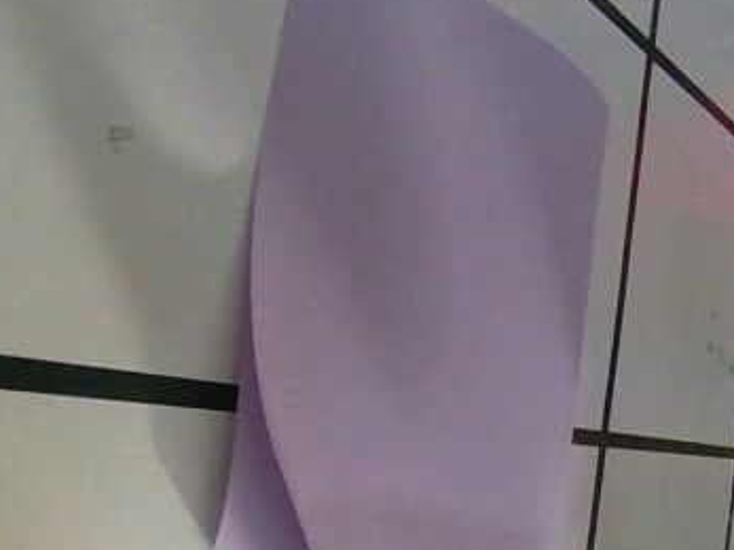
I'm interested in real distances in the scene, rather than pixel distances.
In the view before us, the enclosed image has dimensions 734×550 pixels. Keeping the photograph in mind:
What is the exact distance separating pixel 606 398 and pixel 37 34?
0.508 ft

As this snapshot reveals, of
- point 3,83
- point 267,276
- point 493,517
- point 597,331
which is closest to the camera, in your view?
point 3,83

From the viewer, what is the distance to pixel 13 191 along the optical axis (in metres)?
0.099

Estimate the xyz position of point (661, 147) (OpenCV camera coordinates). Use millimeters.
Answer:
(78, -34, 225)

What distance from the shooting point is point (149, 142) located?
11.2cm

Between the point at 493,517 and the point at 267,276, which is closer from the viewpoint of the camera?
the point at 267,276

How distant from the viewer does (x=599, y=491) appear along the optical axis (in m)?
0.205

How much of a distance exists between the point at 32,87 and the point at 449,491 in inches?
4.05

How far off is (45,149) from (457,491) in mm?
100

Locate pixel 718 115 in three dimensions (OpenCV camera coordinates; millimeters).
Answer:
(106, -48, 255)

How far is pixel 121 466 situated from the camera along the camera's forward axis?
0.355 ft

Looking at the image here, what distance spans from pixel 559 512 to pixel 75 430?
12.4cm

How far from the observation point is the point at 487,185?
0.168 meters

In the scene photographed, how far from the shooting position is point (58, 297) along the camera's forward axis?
0.336 feet

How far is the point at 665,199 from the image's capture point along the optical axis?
0.750 ft

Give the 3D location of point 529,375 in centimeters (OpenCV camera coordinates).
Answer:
(3.5, 2.2, 18.0)

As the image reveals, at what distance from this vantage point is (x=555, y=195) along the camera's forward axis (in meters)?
0.186

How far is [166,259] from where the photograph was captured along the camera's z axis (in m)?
0.114

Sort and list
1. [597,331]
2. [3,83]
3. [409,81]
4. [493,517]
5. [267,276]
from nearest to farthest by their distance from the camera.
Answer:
[3,83] < [267,276] < [409,81] < [493,517] < [597,331]

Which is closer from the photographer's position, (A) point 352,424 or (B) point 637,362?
(A) point 352,424

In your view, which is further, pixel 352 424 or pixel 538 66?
pixel 538 66

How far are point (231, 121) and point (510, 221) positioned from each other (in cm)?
7.2

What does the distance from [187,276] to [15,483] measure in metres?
0.035
